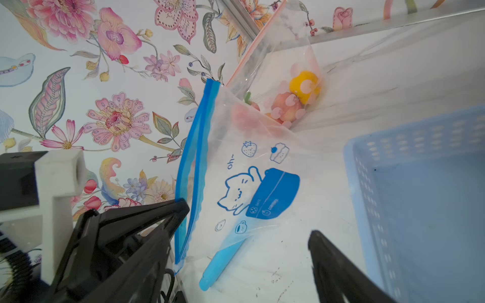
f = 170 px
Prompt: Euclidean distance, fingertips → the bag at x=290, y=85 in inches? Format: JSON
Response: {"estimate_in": 12.0}

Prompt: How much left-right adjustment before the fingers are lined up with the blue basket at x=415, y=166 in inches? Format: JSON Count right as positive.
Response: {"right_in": 9.4}

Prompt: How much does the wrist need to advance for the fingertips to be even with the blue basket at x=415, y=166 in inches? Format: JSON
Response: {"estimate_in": 5.2}

